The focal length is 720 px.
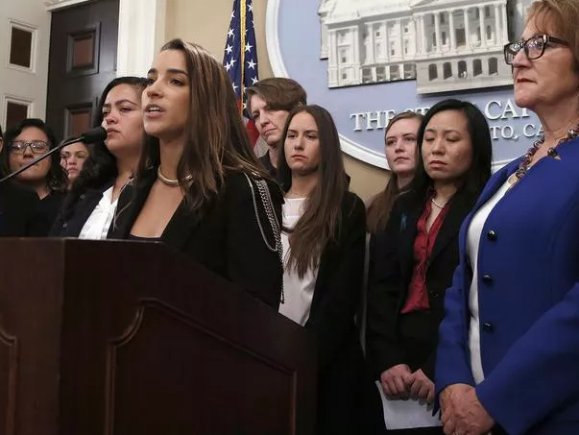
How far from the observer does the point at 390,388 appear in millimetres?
1933

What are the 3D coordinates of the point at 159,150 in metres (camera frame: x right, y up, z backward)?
(-0.31, 0.16, -1.73)

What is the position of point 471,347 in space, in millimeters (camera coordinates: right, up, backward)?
(351, -249, -1399)

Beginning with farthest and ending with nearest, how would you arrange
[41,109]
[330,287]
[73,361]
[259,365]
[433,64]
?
[41,109] > [433,64] > [330,287] > [259,365] > [73,361]

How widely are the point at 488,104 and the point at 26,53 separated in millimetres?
3466

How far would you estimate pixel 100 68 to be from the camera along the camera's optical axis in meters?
4.85

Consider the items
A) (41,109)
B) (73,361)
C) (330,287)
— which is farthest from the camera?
(41,109)

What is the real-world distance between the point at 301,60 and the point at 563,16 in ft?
7.77

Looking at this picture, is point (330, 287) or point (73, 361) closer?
point (73, 361)

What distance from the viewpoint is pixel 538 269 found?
125 centimetres

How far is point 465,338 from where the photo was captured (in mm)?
1421

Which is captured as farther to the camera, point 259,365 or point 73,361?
point 259,365

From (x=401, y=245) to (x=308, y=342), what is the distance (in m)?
0.72

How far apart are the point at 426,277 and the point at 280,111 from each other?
1.14 metres

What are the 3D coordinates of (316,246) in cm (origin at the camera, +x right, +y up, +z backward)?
(8, -9, -216)

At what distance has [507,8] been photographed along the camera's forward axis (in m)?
3.01

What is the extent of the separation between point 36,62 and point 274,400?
14.6 feet

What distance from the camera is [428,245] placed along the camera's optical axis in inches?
78.8

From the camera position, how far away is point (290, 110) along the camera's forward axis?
109 inches

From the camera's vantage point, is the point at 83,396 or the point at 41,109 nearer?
the point at 83,396

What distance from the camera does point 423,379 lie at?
185cm

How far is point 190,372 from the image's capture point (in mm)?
1057

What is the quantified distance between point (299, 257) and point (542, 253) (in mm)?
1000
